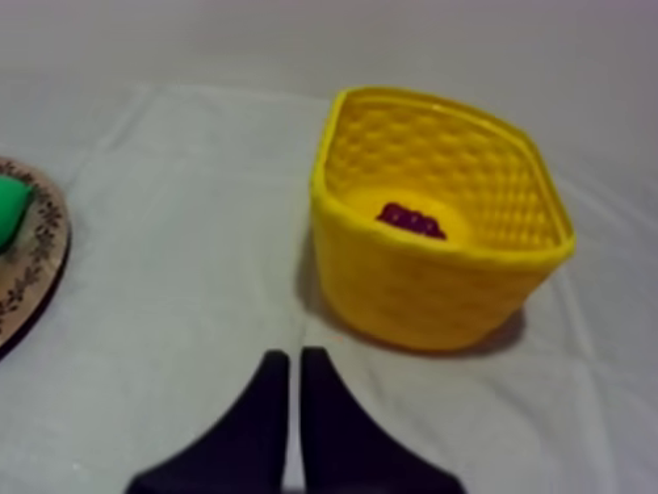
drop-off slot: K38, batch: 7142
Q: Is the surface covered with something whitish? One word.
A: Yes
Q: Which one's further back, the spot at pixel [214, 160] or the yellow basket at [439, 289]?
A: The spot at pixel [214, 160].
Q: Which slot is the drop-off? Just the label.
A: K38
Q: how much further back is the spot at pixel [335, 180] compared to the spot at pixel [401, 241]
Round it. Spell it out.
A: Fourteen centimetres.
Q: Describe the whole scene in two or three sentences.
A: A yellow basket with a woven texture sits on a whitish cloth-like surface, with a dark purple bumpy object inside. At the left edge is part of a round brown piece with a dark leafy pattern and a green object on it. Two dark gripper fingers come in from the bottom.
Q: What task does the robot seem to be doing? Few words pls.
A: Probably pick and place
Q: Which is nearer in depth, the spot at pixel [430, 305] or the spot at pixel [223, 267]?
A: The spot at pixel [430, 305].
